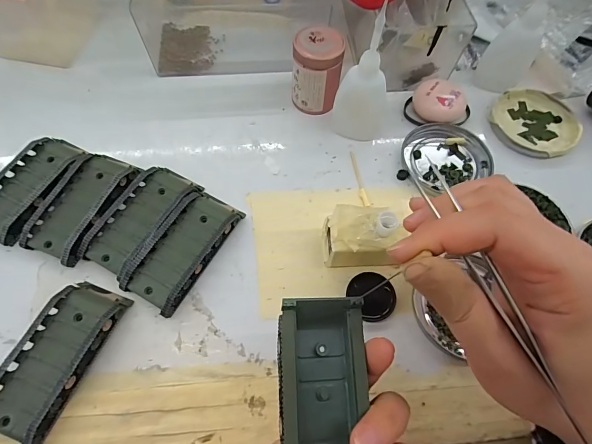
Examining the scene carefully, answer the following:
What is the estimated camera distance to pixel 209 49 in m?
0.388

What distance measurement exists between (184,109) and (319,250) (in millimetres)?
197

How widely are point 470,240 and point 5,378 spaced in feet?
0.908

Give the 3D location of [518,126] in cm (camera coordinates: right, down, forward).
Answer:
(21.9, -9.4, 35.7)

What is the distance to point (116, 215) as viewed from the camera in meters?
0.285

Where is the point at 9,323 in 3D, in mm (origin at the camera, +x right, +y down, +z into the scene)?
(-206, 73, 261)

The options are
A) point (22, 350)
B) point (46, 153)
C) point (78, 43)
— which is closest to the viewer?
point (22, 350)

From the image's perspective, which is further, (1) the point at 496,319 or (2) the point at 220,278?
(2) the point at 220,278

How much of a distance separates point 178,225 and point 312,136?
0.490 ft

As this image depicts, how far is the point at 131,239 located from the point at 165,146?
0.333 ft

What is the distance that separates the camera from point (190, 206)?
28.9 cm

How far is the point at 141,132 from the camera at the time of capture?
1.126 feet

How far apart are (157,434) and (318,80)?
29.3cm

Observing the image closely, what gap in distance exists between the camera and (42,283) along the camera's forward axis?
27.2cm

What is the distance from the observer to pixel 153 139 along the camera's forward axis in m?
0.340

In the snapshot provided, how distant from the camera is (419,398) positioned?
243 mm

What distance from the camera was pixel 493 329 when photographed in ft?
0.482

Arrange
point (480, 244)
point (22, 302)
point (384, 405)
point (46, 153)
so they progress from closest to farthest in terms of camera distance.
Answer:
point (480, 244)
point (384, 405)
point (22, 302)
point (46, 153)

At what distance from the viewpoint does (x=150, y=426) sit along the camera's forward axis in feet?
0.742

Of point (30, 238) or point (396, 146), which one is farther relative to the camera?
point (396, 146)

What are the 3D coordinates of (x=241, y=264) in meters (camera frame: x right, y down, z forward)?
(-0.043, 0.033, 0.282)

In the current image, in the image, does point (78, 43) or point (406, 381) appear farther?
point (78, 43)

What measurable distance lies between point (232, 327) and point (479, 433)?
17.6 cm
